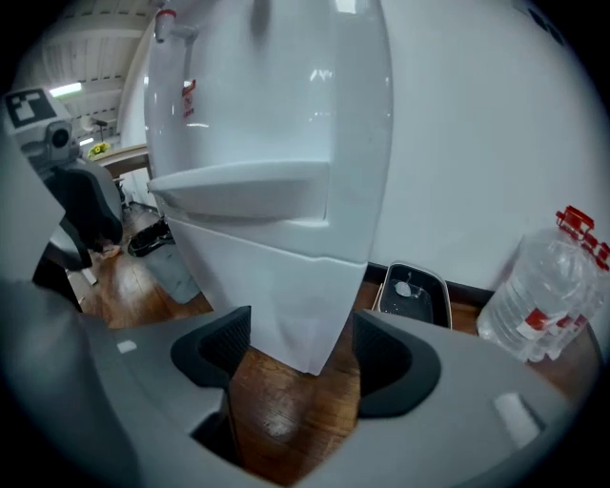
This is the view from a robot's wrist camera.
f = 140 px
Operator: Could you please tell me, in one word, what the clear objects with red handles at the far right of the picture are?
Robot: Bottles
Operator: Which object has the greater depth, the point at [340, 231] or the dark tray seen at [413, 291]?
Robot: dark tray seen at [413, 291]
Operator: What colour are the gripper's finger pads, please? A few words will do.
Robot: Black or dark grey
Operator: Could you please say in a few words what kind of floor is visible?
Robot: Brown wood-look floor
